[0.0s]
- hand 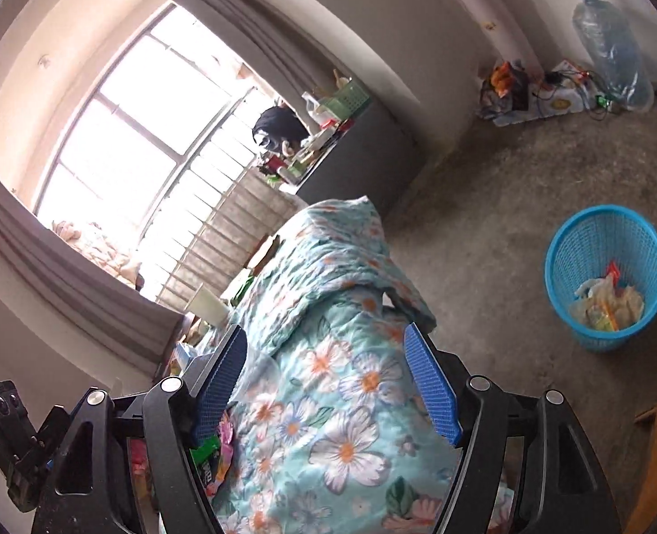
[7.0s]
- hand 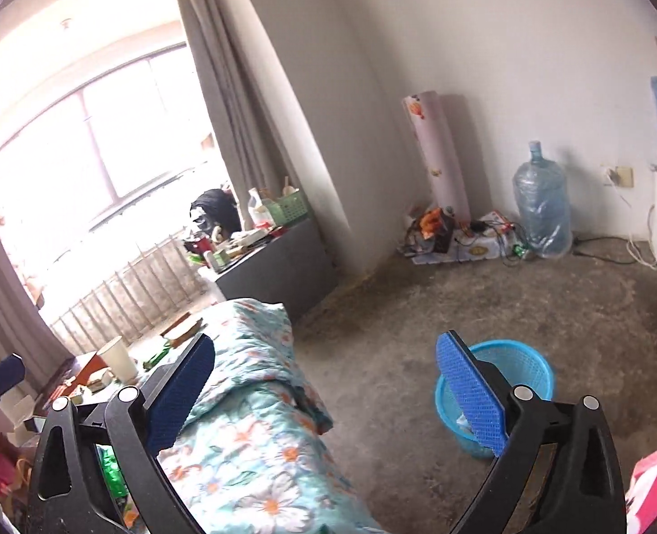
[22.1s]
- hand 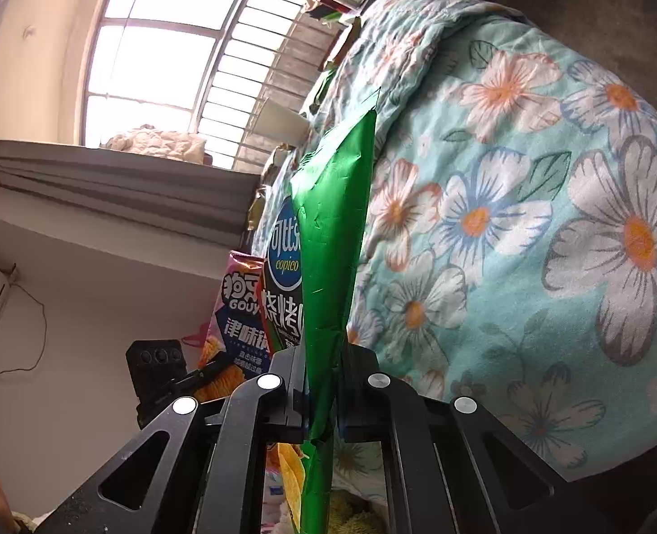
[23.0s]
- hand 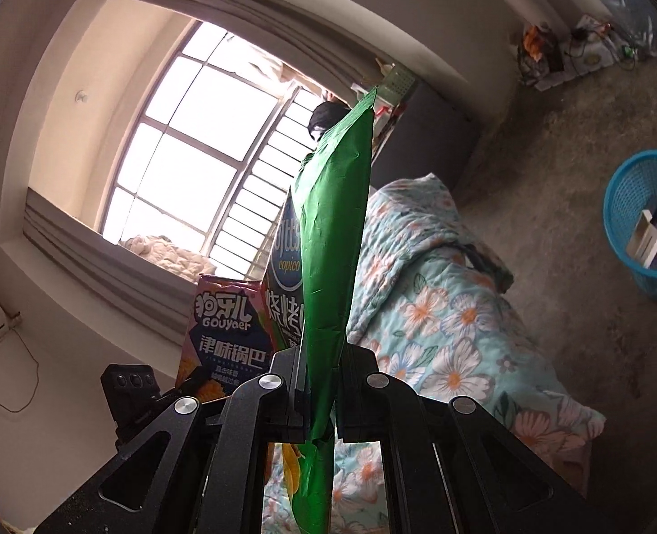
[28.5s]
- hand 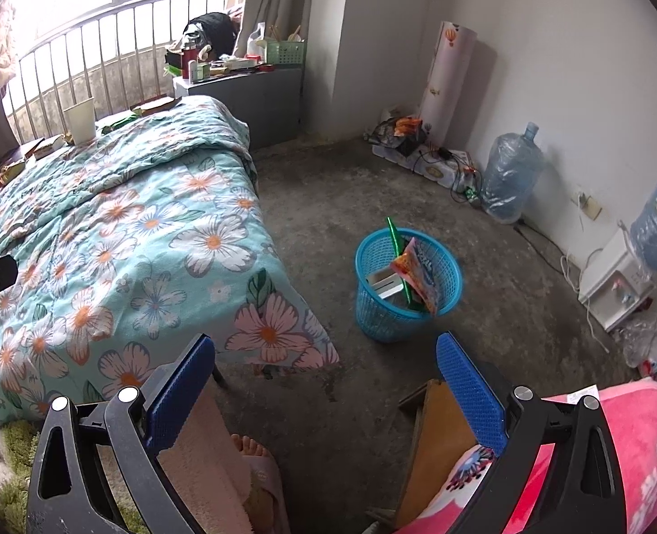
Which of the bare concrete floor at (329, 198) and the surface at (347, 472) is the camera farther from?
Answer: bare concrete floor at (329, 198)
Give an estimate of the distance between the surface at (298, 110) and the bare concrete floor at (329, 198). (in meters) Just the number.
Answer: 0.60
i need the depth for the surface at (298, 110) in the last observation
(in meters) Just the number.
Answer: 1.28
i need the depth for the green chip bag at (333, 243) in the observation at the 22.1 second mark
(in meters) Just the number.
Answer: 0.07
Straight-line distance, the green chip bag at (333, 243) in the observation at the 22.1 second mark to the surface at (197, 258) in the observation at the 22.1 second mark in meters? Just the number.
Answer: 1.58
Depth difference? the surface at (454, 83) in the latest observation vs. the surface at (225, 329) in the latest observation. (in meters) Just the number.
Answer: 0.85
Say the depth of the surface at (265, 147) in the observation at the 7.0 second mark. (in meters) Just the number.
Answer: 1.44
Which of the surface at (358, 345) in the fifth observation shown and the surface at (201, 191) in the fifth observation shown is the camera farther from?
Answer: surface at (358, 345) in the fifth observation shown
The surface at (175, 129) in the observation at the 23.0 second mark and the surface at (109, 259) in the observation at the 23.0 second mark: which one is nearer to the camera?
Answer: surface at (109, 259) in the observation at the 23.0 second mark
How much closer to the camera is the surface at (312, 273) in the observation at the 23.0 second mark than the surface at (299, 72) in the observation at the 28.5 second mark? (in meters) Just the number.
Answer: 1.03
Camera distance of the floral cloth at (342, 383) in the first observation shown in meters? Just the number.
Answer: 0.23
